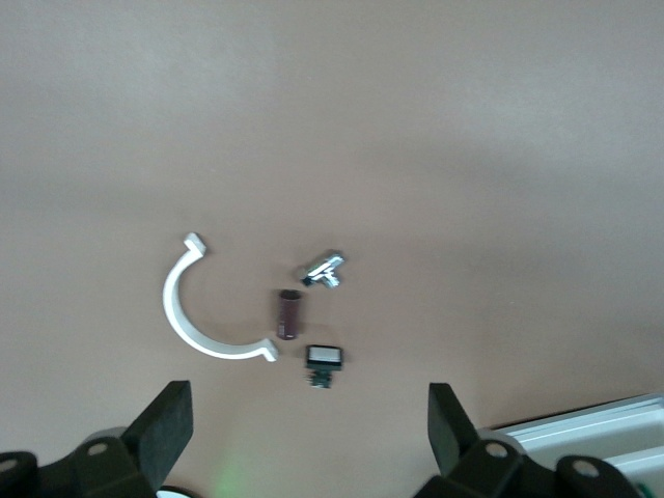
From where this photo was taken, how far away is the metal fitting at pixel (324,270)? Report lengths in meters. around 0.503 meters
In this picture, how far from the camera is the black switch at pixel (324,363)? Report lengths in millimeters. around 535 millimeters
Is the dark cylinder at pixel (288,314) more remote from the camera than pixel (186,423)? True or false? true
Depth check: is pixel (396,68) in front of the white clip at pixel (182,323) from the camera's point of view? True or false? true
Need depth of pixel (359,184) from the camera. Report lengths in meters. around 0.488 meters
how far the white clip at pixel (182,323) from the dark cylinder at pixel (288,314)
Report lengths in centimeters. around 14.4 centimeters
